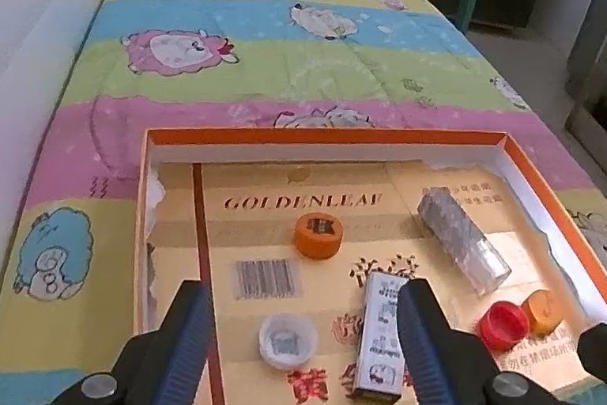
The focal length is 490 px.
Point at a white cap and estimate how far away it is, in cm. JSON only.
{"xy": [288, 340], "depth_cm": 24.8}
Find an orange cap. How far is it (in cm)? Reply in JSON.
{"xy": [318, 235], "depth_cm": 29.1}
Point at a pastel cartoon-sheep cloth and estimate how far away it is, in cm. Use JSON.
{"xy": [281, 55], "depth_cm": 50.9}
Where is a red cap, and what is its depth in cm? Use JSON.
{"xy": [502, 323], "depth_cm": 27.5}
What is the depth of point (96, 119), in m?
0.376
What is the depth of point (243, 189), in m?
0.341
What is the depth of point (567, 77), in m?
1.814
